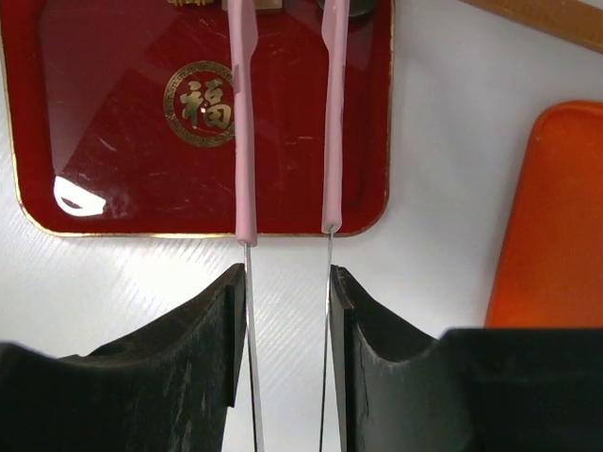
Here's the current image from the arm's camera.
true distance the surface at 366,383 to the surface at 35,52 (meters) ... 0.31
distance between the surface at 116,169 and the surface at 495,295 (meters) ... 0.28
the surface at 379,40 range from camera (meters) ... 0.26
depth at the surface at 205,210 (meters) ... 0.28
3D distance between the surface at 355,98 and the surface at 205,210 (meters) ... 0.13
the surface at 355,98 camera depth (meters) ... 0.27
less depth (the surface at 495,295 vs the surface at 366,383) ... surface at 366,383
